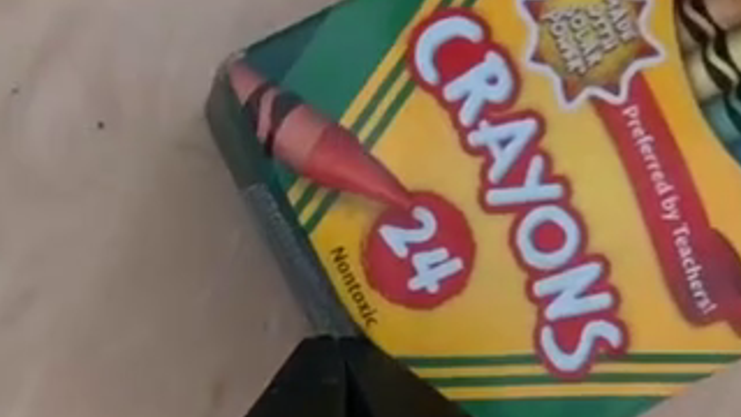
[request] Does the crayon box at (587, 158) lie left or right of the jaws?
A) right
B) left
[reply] A
